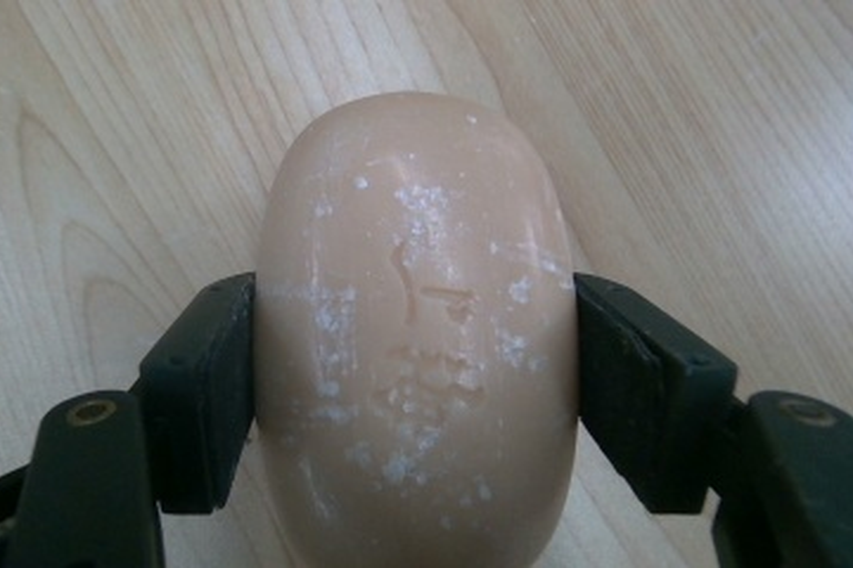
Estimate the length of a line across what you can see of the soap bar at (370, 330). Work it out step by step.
True size ≈ 5.2 cm
Edge pixels: (254, 330), (574, 330)
Size in the image = 574 − 254 = 320 px
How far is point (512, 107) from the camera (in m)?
0.136
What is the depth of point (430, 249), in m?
0.077
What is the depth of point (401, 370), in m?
0.074
